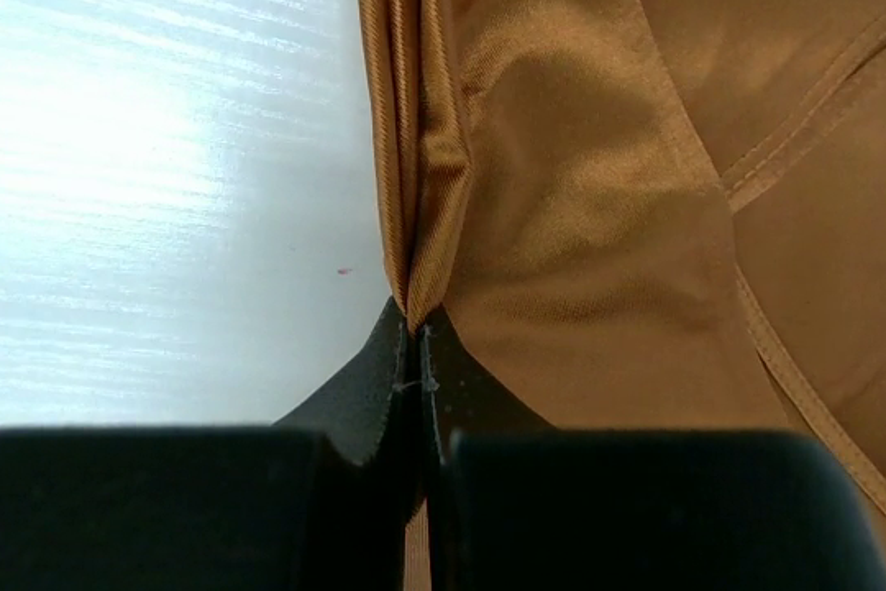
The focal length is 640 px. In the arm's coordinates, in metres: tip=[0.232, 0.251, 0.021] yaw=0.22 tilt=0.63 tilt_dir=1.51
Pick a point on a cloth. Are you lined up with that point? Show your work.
Cloth: pixel (607, 130)
Where the gripper would land, going straight down: (403, 299)
Error right in the picture ≈ 0.051 m
Error up in the picture ≈ 0.042 m
Picture right, in the arm's axes = (cos(yaw), sin(yaw)) = (cos(0.22), sin(0.22)) = (0.976, 0.218)
Picture up, in the arm's axes = (-sin(yaw), cos(yaw)) = (-0.218, 0.976)
Move = error right · picture right + error up · picture up = 0.051 · (0.976, 0.218) + 0.042 · (-0.218, 0.976) = (0.041, 0.052) m
New position = tip + move = (0.232, 0.251) + (0.041, 0.052) = (0.273, 0.303) m
Distance to move = √(0.041² + 0.052²) = 0.066 m
Lined up (within 0.02 m)? 0.066 ≥ 0.02, so no
